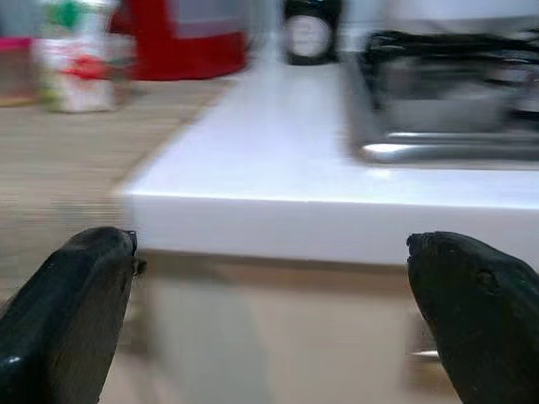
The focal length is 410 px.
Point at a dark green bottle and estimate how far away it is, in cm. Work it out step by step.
Pixel: (314, 1)
Endpoints: (283, 15), (340, 15)
Size in pixels = 340 - 283 = 57 px
Physical size: about 8.2 cm
Distance = focal length * physical size / size in pixels = 410 * 8.2 / 57 = 59.0 cm
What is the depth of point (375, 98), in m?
0.32
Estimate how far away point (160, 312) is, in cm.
27.3
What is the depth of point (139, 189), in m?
0.22
